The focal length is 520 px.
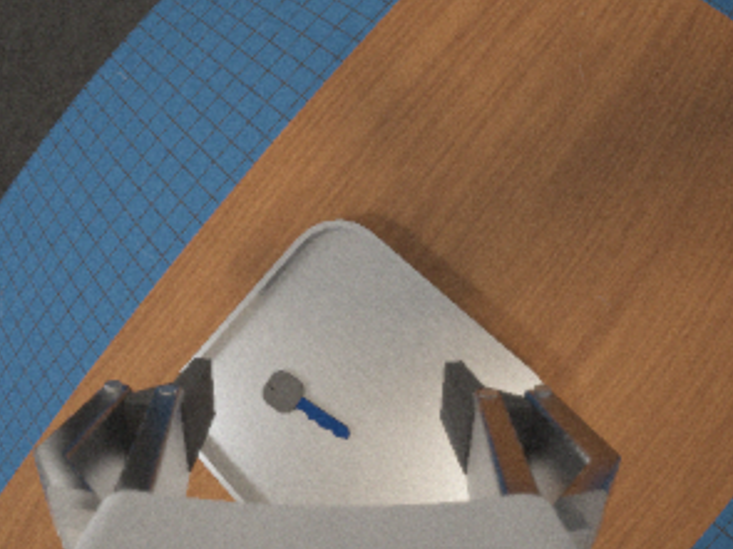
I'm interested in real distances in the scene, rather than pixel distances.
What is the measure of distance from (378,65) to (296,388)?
0.19m

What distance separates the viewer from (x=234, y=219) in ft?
0.99

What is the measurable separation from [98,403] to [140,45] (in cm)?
32.8

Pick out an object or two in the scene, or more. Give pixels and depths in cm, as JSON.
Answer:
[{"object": "key", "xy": [296, 401], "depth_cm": 27.0}, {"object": "tray", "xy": [349, 368], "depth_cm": 26.9}]

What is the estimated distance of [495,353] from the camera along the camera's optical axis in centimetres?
25.3

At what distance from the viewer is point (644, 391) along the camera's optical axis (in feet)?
0.77

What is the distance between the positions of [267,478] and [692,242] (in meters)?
0.26

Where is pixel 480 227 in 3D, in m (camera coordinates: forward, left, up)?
(0.266, -0.059, 0.024)

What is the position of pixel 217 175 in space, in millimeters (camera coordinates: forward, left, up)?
(309, 92, 60)

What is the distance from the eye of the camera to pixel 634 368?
0.24 m

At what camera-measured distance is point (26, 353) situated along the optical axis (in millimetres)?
329

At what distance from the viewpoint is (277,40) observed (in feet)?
1.03

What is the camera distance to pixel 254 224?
297 mm

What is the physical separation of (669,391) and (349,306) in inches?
6.83

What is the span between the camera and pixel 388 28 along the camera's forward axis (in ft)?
0.97
